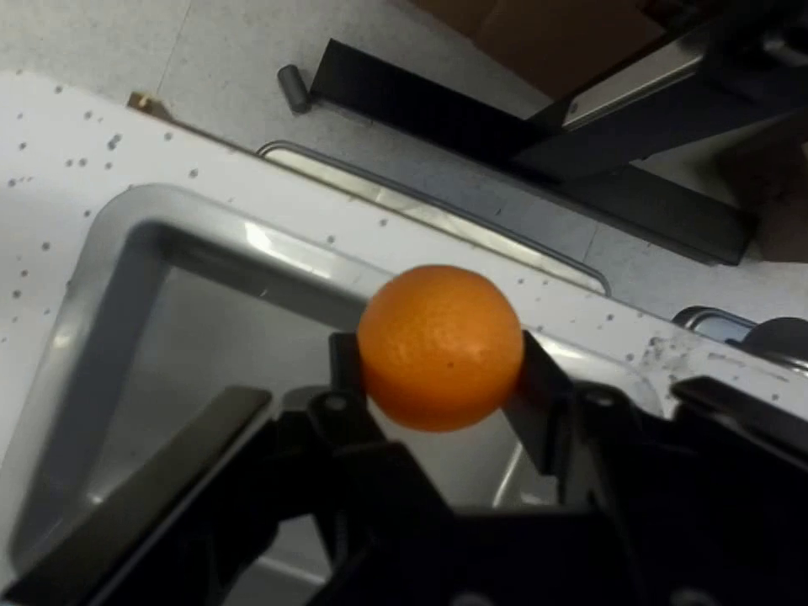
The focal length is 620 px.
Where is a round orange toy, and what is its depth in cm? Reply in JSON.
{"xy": [438, 325], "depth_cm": 14.8}
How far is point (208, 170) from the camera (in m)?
0.255
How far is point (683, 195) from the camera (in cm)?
84.1
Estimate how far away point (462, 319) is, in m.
0.149
